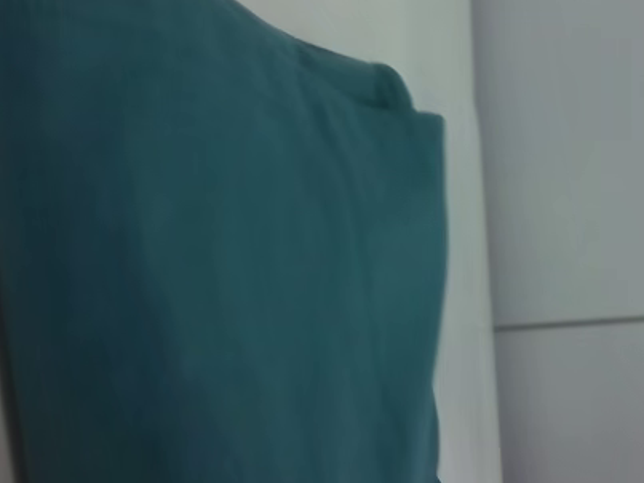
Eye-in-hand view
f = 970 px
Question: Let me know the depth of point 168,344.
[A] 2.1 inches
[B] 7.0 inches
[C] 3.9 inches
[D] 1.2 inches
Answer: B

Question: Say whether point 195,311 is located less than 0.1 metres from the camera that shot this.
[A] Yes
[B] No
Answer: B

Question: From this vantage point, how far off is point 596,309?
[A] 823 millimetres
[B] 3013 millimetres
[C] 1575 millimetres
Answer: A

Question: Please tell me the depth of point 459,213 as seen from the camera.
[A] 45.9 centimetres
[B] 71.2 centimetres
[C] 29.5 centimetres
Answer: B

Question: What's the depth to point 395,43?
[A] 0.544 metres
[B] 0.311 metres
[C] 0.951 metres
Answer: A

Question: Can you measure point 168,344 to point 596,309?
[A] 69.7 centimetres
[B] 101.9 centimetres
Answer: A

